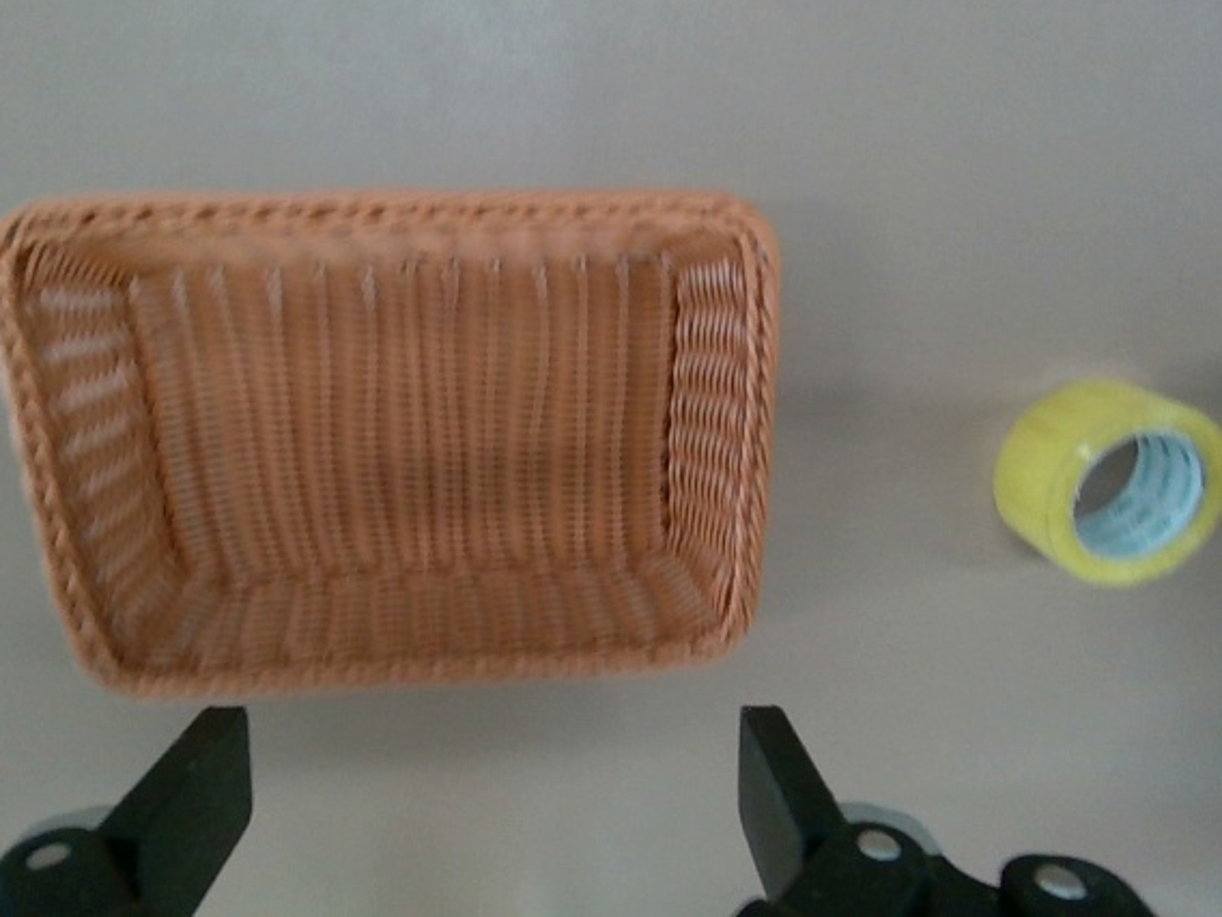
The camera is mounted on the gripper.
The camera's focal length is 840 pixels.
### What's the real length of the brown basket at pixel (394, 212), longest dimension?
34.0 centimetres

